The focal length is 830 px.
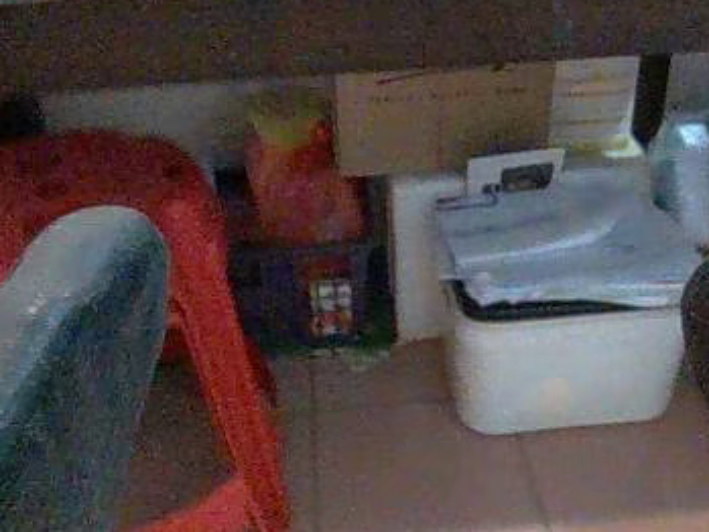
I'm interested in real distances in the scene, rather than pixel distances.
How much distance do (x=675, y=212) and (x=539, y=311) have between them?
0.974ft

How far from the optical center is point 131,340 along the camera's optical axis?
89 millimetres

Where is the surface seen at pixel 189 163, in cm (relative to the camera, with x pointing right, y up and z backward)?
(-17.3, 10.9, -87.3)

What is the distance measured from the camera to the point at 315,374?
128.9cm

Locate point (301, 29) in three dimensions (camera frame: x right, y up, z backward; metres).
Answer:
(-0.039, 0.174, -0.601)

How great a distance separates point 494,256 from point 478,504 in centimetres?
31.5

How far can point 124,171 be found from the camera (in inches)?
33.83

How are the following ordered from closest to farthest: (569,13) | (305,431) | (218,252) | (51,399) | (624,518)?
(51,399) → (569,13) → (218,252) → (624,518) → (305,431)

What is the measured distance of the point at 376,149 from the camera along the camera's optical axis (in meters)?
1.155

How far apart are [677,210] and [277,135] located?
1.905ft

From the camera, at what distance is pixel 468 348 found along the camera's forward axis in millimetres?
1061

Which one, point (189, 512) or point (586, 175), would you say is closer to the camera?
point (189, 512)

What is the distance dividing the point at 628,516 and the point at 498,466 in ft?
0.572

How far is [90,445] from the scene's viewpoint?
7.8 cm

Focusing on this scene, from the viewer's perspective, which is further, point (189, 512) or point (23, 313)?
point (189, 512)

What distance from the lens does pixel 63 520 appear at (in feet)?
0.240

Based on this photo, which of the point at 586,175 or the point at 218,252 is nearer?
the point at 218,252

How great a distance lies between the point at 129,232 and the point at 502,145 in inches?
44.18

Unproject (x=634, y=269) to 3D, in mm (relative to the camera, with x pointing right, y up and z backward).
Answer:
(352, -3, -1028)

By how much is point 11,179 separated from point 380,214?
1.804 ft

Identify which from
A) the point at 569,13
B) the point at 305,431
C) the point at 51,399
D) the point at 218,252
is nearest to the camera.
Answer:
the point at 51,399

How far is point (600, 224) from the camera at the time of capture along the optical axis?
42.47 inches

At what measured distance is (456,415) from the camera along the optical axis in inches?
47.07
